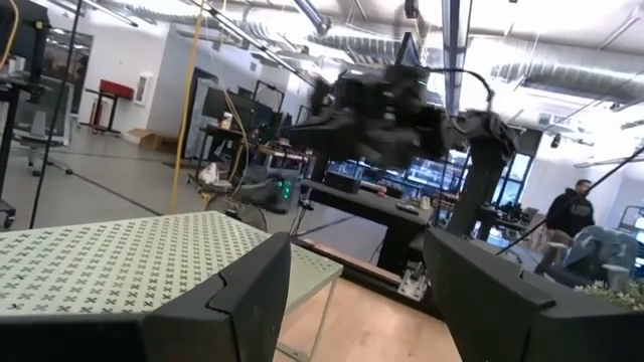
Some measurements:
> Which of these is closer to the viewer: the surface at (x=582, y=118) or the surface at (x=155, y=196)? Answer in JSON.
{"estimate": "surface at (x=155, y=196)"}
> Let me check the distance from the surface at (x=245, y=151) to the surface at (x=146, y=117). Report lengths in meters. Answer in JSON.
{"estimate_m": 2.15}
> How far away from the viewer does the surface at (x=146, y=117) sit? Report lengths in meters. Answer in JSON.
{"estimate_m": 5.57}
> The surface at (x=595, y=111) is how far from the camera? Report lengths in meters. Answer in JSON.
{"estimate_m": 4.26}
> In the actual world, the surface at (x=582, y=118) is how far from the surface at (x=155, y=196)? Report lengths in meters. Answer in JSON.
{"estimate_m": 5.54}
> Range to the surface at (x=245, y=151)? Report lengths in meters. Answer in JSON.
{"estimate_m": 4.80}
